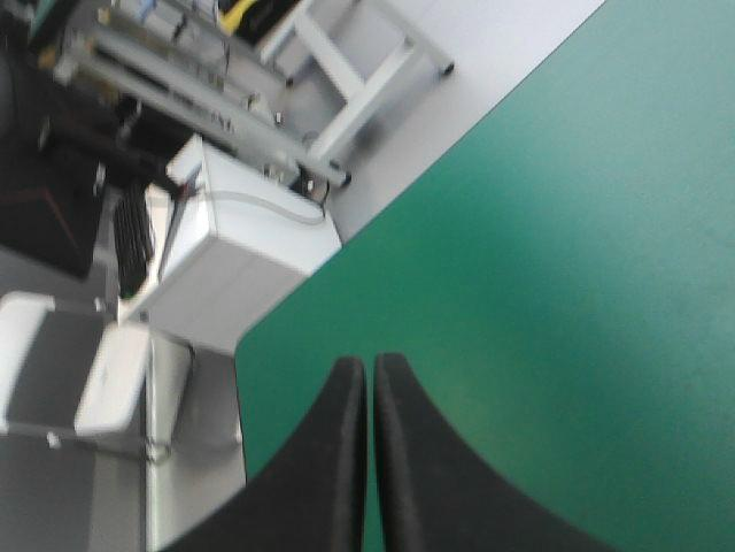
From the camera's point of view, is the point at [253, 289] more than 2700 millimetres away? Answer yes or no.
Answer: No.
From the camera's point of view, is the point at [594, 252] more than 300 millimetres away? Answer yes or no.
Answer: Yes.
From the camera's point of view, is the point at [333, 221] more than 3000 millimetres away? Answer yes or no.
Answer: No.
From the camera's point of view, is the point at [151, 495] more than 4200 millimetres away? Answer yes or no.
Answer: No.
